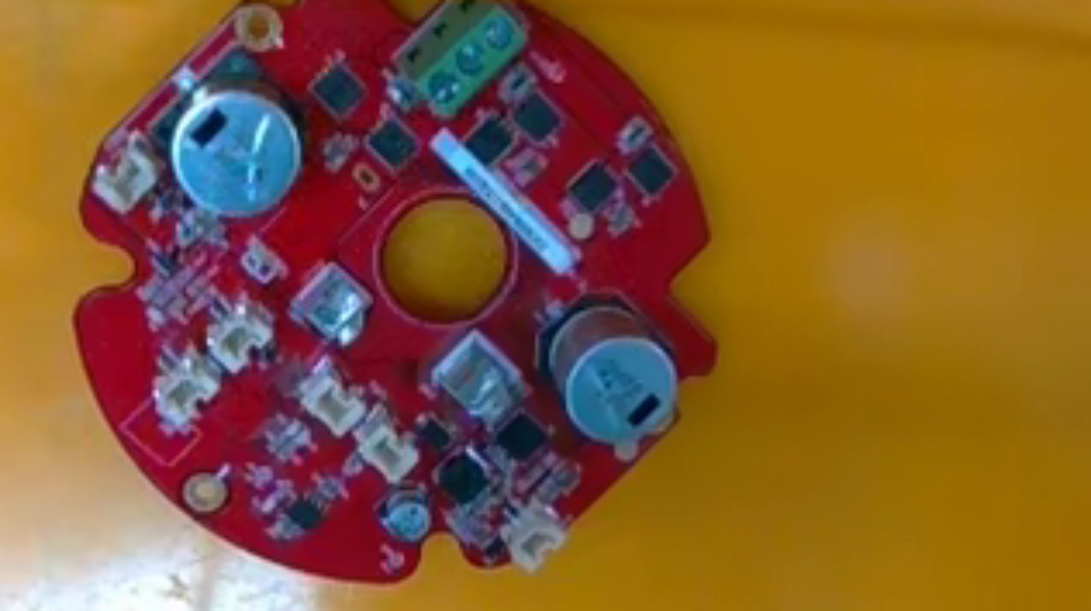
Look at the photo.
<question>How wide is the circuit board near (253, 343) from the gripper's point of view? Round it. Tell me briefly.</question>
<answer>Something like 8 centimeters.</answer>
